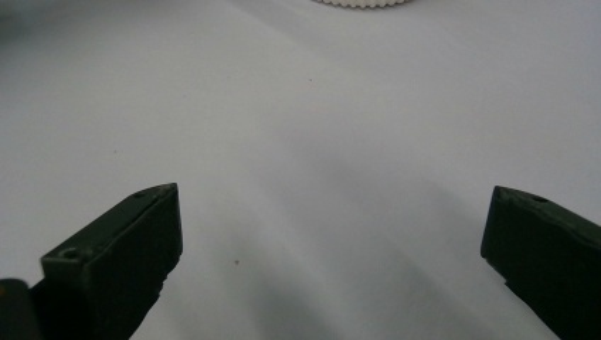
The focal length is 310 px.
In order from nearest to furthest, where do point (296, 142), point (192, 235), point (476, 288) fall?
1. point (476, 288)
2. point (192, 235)
3. point (296, 142)

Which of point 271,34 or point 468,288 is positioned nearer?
point 468,288

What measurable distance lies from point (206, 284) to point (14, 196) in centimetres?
11.9

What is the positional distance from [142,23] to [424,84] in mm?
224

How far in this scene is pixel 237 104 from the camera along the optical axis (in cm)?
18.0

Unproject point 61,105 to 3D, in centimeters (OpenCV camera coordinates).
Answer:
(-15.4, -4.1, 19.7)

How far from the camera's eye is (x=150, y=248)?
7.1cm

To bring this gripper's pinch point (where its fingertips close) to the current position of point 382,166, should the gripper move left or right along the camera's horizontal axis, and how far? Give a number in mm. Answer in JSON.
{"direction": "right", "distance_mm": 30}

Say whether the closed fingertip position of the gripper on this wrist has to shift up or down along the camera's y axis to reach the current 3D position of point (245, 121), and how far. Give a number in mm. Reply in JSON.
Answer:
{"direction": "up", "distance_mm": 34}

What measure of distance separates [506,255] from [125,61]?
24.8 centimetres

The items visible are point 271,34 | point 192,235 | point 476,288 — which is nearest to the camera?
point 476,288

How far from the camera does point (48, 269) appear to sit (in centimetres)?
5.2

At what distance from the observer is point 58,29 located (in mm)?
259

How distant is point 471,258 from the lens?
11.7cm

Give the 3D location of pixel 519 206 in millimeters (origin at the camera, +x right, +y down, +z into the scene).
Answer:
(54, 9, 75)

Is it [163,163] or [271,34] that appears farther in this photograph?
[271,34]

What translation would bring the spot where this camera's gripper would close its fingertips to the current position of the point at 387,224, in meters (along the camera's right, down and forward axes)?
(0.028, 0.016, 0.016)

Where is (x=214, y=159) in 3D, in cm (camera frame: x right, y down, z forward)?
(-4.4, -0.5, 15.8)

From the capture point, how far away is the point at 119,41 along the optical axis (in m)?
0.236

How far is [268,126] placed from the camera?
16.7 centimetres

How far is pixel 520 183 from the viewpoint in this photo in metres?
0.134

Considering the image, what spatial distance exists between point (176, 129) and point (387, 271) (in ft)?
0.434

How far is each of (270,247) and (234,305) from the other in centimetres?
2.6

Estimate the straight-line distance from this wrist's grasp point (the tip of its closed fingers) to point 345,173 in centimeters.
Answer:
3.5

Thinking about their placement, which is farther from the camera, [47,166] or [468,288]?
[47,166]

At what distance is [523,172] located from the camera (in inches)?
5.38

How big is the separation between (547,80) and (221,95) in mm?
185
